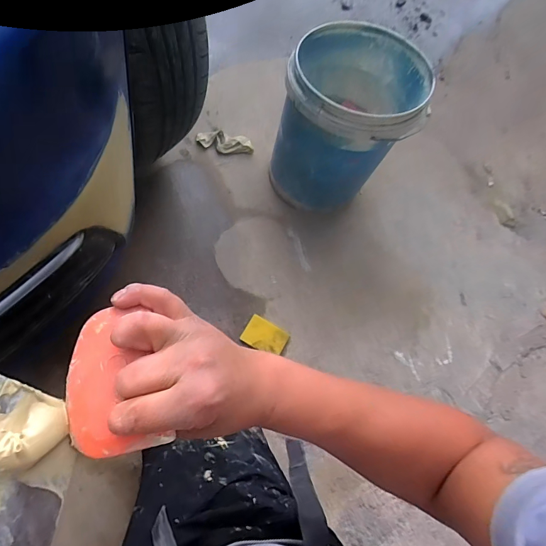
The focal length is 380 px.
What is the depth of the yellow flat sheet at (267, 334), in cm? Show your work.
Edge pixels: (246, 325), (284, 348)
Physical size ≈ 10.8 cm
Size in the image = √((284 - 246)² + (348 - 325)²) = 44 px
Depth = focal length · physical size / size in the image = 380 · 10.8 / 44 = 93.3 cm
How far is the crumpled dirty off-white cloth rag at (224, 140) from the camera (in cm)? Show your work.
Edge pixels: (196, 136), (253, 151)
Physical size ≈ 18.1 cm
Size in the image = √((253 - 196)² + (151 - 136)²) = 59 px
Depth = focal length · physical size / size in the image = 380 · 18.1 / 59 = 116.6 cm
